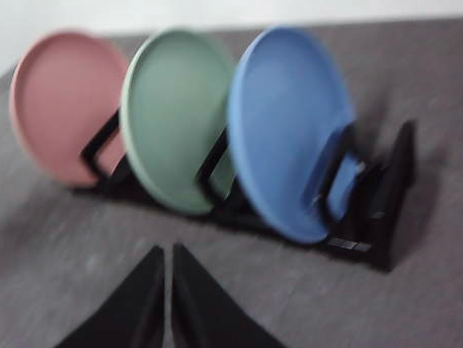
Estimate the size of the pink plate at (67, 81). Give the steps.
Actual span ≈ 17.8 cm
Opposite edges: (43, 168), (82, 34)
Span in pixels = √((82 - 43)² + (168 - 34)²) = 140 px
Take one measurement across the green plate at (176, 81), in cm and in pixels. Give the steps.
Actual span ≈ 18.0 cm
Opposite edges: (160, 201), (185, 30)
Span in pixels = √((185 - 160)² + (201 - 30)²) = 173 px
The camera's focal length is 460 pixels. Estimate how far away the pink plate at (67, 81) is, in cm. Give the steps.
Depth = focal length × actual span / span in pixels = 460 × 17.8 / 140 = 58.5 cm
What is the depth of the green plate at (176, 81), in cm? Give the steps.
Depth = focal length × actual span / span in pixels = 460 × 18.0 / 173 = 47.9 cm
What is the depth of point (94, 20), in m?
1.024
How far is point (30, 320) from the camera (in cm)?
49.3
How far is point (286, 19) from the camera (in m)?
0.785
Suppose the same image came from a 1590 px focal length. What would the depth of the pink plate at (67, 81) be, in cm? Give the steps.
Depth = focal length × actual span / span in pixels = 1590 × 17.8 / 140 = 202.2 cm
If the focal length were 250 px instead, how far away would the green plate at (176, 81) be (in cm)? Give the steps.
Depth = focal length × actual span / span in pixels = 250 × 18.0 / 173 = 26.0 cm
